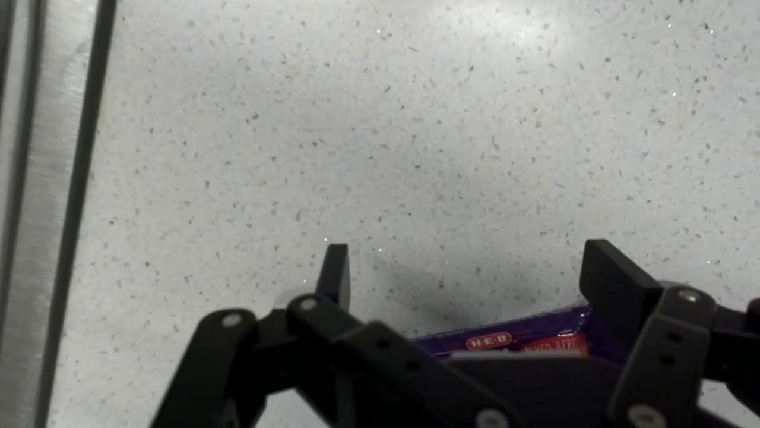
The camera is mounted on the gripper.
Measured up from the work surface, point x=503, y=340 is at 0.6 inches.
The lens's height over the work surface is 8.4 inches.
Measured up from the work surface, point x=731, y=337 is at 4.5 inches.
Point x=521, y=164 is 0.0 inches above the work surface.
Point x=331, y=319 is 4.5 inches above the work surface.
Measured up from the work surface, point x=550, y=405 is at 5.5 inches.
